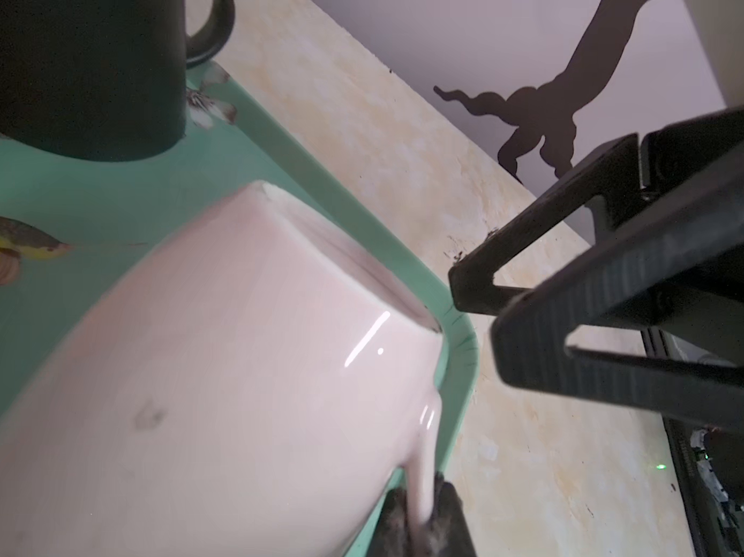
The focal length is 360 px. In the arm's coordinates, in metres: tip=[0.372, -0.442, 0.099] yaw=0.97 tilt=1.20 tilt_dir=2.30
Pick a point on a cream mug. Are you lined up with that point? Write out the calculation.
Cream mug: pixel (250, 335)
Spot straight below the gripper: (316, 546)
Offset right in the image ≈ -0.052 m
Offset up in the image ≈ 0.013 m
Image right, in the arm's axes = (cos(yaw), sin(yaw)) = (cos(0.97), sin(0.97)) = (0.565, 0.825)
Image up, in the arm's axes = (-sin(yaw), cos(yaw)) = (-0.825, 0.565)
Move = offset right × image right + offset up × image up = -0.052 × (0.565, 0.825) + 0.013 × (-0.825, 0.565) = (-0.040, -0.036) m
Goal = tip + move = (0.372, -0.442) + (-0.040, -0.036) = (0.332, -0.478) m
Distance to move = √((-0.040)² + (-0.036)²) = 0.054 m
Lined up (within 0.02 m)? 0.054 ≥ 0.02, so no
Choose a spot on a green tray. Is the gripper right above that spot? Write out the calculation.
Green tray: pixel (57, 288)
Spot straight below the gripper: (316, 546)
Offset right in the image ≈ -0.119 m
Offset up in the image ≈ 0.073 m
Image right, in the arm's axes = (cos(yaw), sin(yaw)) = (cos(0.97), sin(0.97)) = (0.565, 0.825)
Image up, in the arm's axes = (-sin(yaw), cos(yaw)) = (-0.825, 0.565)
Move = offset right × image right + offset up × image up = -0.119 × (0.565, 0.825) + 0.073 × (-0.825, 0.565) = (-0.127, -0.057) m
Goal = tip + move = (0.372, -0.442) + (-0.127, -0.057) = (0.245, -0.499) m
Distance to move = √((-0.127)² + (-0.057)²) = 0.139 m
Lined up (within 0.02 m)? 0.139 ≥ 0.02, so no
